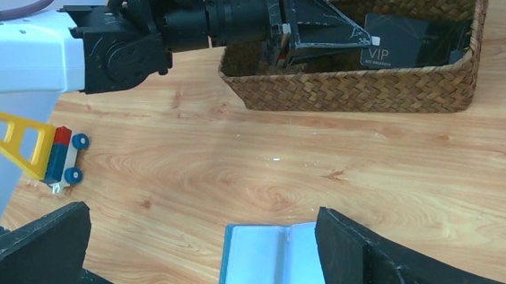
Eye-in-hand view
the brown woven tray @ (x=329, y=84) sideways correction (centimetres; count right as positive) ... 12
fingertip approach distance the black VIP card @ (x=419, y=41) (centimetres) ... 28
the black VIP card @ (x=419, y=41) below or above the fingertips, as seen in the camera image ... above
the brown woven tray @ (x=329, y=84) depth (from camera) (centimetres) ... 40
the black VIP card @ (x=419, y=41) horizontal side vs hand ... right
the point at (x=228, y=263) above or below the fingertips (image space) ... below
